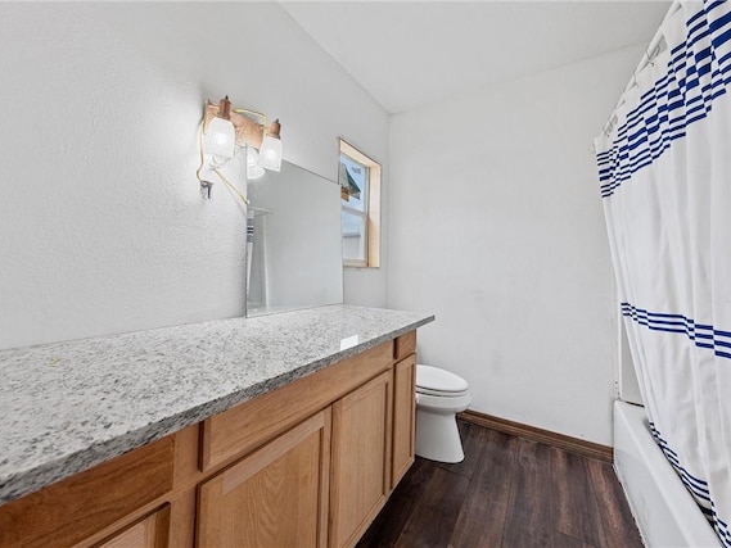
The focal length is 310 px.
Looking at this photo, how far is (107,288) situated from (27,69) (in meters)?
0.63

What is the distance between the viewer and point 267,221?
1.51 m

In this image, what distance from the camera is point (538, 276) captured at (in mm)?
2076

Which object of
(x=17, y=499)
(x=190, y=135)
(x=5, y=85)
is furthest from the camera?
(x=190, y=135)

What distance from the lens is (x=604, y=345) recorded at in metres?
1.88

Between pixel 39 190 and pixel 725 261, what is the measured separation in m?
1.79

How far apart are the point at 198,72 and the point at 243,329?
1.04 m

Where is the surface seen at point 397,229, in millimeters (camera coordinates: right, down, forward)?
(268, -380, 2610)

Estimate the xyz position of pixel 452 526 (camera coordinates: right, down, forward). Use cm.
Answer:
(37, 109, 133)

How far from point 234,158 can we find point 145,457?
4.00 ft

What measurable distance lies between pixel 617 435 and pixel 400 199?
6.80 ft

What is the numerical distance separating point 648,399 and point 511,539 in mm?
822

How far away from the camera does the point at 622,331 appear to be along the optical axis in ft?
5.61

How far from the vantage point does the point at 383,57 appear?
6.49 feet

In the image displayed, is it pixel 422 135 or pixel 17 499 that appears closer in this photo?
pixel 17 499

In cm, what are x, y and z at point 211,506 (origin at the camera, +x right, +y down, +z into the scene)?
(-31, 47, 61)

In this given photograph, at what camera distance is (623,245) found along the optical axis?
1.47 meters

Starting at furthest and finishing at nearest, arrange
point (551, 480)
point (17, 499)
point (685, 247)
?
point (551, 480) → point (685, 247) → point (17, 499)

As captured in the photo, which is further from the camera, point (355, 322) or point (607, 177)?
point (607, 177)

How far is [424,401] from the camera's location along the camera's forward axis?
1.79 m

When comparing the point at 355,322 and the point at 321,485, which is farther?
the point at 355,322

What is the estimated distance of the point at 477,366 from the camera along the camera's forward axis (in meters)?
2.25

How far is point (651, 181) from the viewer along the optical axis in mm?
1186
